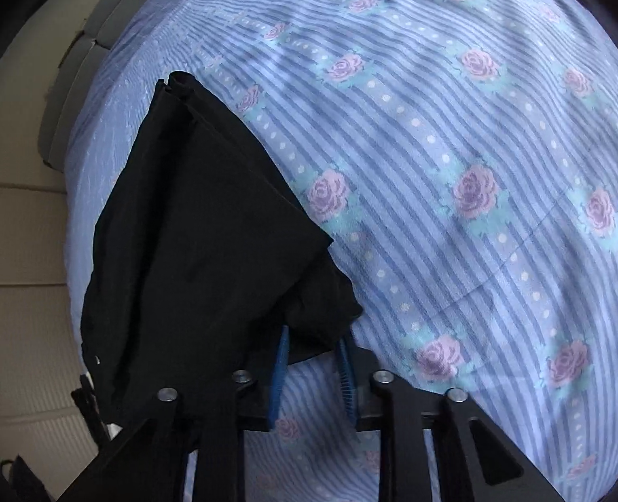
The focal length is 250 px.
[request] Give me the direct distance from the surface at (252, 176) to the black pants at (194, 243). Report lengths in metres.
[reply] 0.056 m.
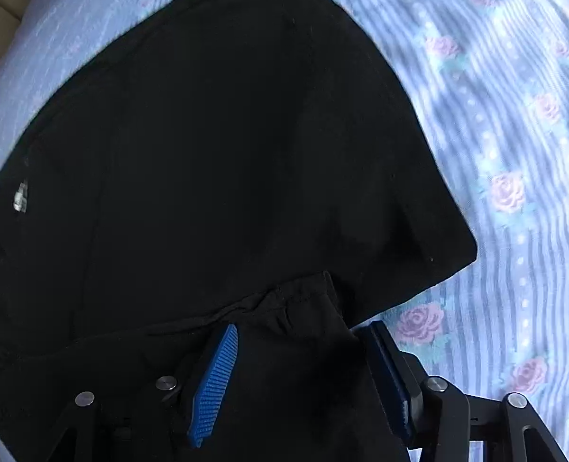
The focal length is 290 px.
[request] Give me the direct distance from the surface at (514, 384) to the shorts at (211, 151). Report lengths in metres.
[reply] 0.189 m.
